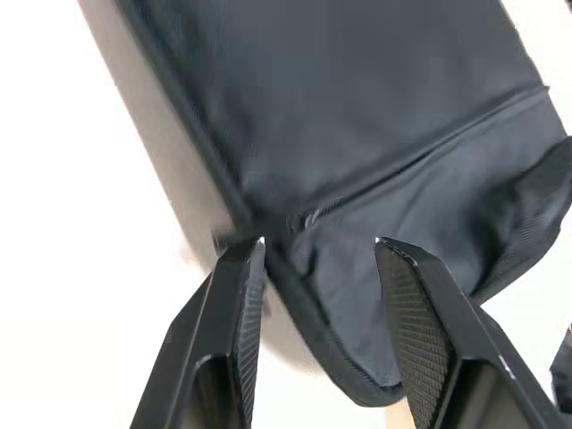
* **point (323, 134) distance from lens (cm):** 14.6
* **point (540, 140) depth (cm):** 22.1
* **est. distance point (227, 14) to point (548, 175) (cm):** 19.9
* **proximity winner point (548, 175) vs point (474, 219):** point (474, 219)
